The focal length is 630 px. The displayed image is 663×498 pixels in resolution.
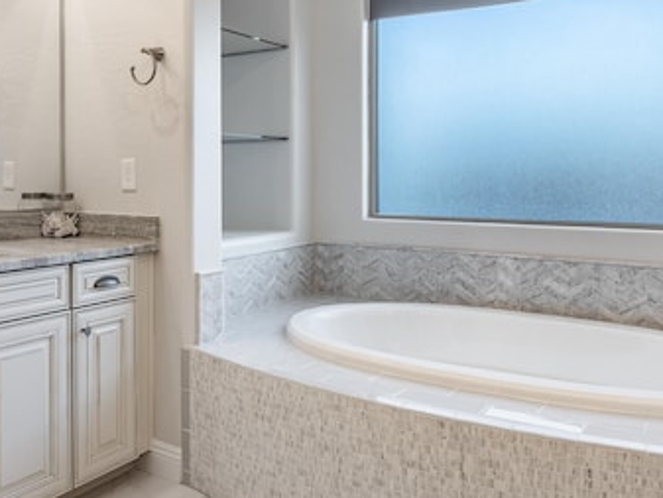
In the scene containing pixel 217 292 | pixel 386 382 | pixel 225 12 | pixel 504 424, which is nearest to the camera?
pixel 504 424

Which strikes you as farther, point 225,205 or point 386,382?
point 225,205

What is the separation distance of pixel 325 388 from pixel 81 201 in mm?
1349

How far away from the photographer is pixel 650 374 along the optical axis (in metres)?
2.42

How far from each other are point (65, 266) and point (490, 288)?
1756 mm

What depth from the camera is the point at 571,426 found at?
5.46 feet

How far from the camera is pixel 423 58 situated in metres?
3.02

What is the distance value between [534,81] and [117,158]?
5.97ft

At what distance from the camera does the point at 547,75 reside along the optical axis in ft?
9.09

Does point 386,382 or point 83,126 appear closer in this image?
point 386,382

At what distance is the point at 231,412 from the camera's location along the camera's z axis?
2187 mm

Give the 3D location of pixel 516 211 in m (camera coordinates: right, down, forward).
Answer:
(0.82, -0.18, 2.89)

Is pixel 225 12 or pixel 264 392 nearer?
pixel 264 392

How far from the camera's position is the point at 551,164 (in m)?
2.80

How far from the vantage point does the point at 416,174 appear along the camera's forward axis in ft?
10.1

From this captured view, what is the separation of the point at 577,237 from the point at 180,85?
1707mm

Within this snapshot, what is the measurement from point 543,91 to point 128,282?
6.30ft

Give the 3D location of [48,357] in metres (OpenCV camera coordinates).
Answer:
(-0.91, 0.34, 2.03)

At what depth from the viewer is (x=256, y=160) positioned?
125 inches

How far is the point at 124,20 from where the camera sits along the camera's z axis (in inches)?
93.4

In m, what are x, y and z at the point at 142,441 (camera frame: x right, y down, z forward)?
(-0.71, 0.71, 2.42)

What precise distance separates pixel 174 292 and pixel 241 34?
1.33 meters

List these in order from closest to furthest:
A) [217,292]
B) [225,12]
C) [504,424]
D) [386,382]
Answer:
1. [504,424]
2. [386,382]
3. [217,292]
4. [225,12]
